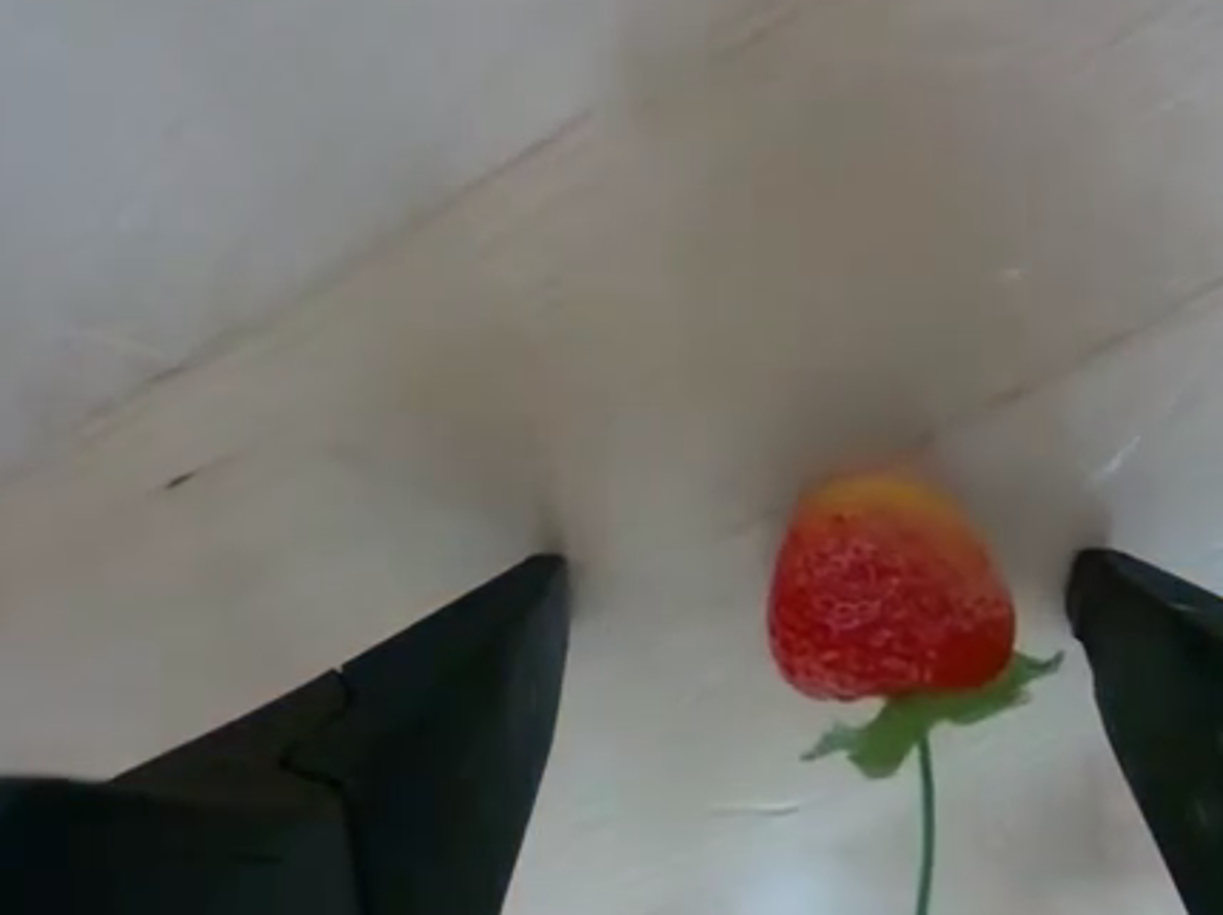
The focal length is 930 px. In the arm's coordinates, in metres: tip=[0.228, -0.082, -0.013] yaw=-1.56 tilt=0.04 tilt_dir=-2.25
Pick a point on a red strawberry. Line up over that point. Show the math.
Red strawberry: at (893, 591)
Spot straight below the gripper: (800, 595)
Gap right in the picture ≈ 0.006 m
Gap up in the picture ≈ 0.012 m
Picture right, in the arm's axes = (cos(yaw), sin(yaw)) = (cos(-1.56), sin(-1.56)) = (0.011, -1.000)
Picture up, in the arm's axes = (-sin(yaw), cos(yaw)) = (1.000, 0.011)
Move = gap right × picture right + gap up × picture up = 0.006 × (0.011, -1.000) + 0.012 × (1.000, 0.011) = (0.012, -0.006) m
New position = tip + move = (0.228, -0.082) + (0.012, -0.006) = (0.240, -0.088) m
Length of the move = √(0.012² + (-0.006)²) = 0.013 m
Lined up already (within 0.02 m)? 0.013 < 0.02, so yes
